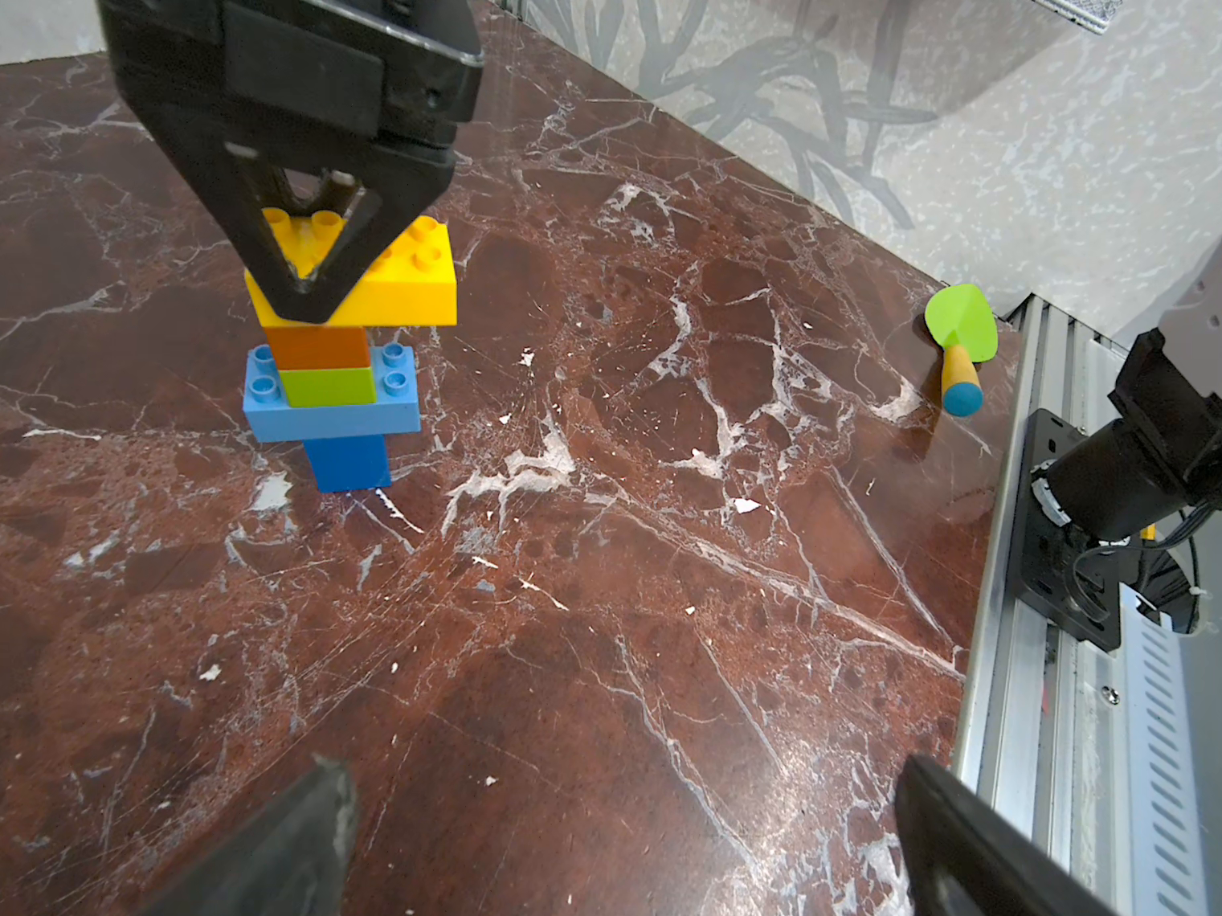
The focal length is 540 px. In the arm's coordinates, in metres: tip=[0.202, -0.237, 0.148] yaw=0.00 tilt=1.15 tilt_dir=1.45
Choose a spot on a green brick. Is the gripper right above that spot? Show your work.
Green brick: pixel (313, 386)
Going straight down, the gripper lands at: (531, 861)
Offset right in the image ≈ -0.105 m
Offset up in the image ≈ 0.135 m
Image right, in the arm's axes = (cos(yaw), sin(yaw)) = (cos(0.00), sin(0.00)) = (1.000, 0.000)
Image up, in the arm's axes = (-sin(yaw), cos(yaw)) = (0.000, 1.000)
Move = offset right × image right + offset up × image up = -0.105 × (1.000, 0.000) + 0.135 × (0.000, 1.000) = (-0.105, 0.135) m
Goal = tip + move = (0.202, -0.237) + (-0.105, 0.135) = (0.097, -0.102) m
Distance to move = √((-0.105)² + 0.135²) = 0.171 m
Lined up (within 0.02 m)? 0.171 ≥ 0.02, so no
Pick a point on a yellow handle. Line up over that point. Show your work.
Yellow handle: pixel (961, 383)
Going straight down, the gripper lands at: (531, 861)
Offset right in the image ≈ 0.279 m
Offset up in the image ≈ 0.274 m
Image right, in the arm's axes = (cos(yaw), sin(yaw)) = (cos(0.00), sin(0.00)) = (1.000, 0.000)
Image up, in the arm's axes = (-sin(yaw), cos(yaw)) = (0.000, 1.000)
Move = offset right × image right + offset up × image up = 0.279 × (1.000, 0.000) + 0.274 × (0.000, 1.000) = (0.279, 0.274) m
Goal = tip + move = (0.202, -0.237) + (0.279, 0.274) = (0.481, 0.037) m
Distance to move = √(0.279² + 0.274²) = 0.391 m
Lined up already (within 0.02 m)? 0.391 ≥ 0.02, so no
